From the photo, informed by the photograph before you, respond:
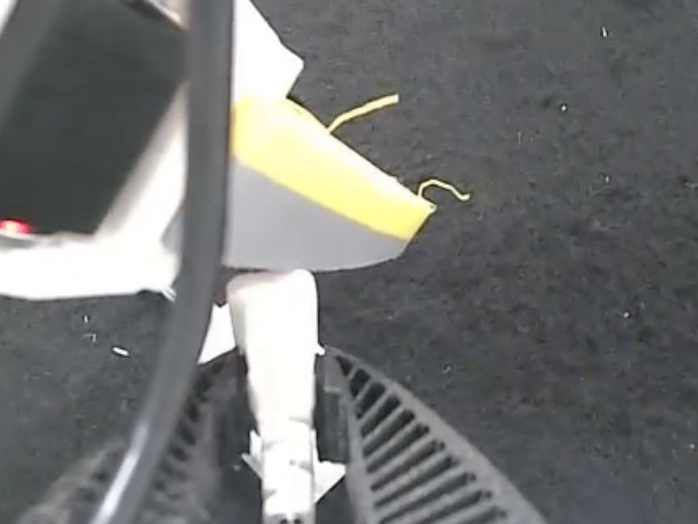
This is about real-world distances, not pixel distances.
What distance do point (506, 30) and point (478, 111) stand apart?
1.46 inches

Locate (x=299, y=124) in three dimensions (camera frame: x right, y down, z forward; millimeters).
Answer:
(-7, -20, 108)

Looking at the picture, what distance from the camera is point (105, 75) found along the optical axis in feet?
0.285

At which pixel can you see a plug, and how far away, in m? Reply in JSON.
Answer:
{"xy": [276, 319], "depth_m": 0.123}

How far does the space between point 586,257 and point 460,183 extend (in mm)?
42

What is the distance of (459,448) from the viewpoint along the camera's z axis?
0.100 meters

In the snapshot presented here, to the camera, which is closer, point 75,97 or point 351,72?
point 75,97

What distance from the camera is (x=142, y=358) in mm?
198

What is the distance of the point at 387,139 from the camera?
23.2cm

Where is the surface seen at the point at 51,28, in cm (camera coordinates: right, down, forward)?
(-3.2, -2.5, 8.0)

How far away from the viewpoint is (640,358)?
202mm

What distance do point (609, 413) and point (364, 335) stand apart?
2.63 inches

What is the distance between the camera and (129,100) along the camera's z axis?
90mm

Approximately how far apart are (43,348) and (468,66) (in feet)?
0.519

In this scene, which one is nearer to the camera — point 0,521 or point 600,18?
point 0,521

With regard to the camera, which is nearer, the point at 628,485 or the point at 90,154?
the point at 90,154

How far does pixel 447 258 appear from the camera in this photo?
0.214 meters

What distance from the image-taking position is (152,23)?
8.7cm
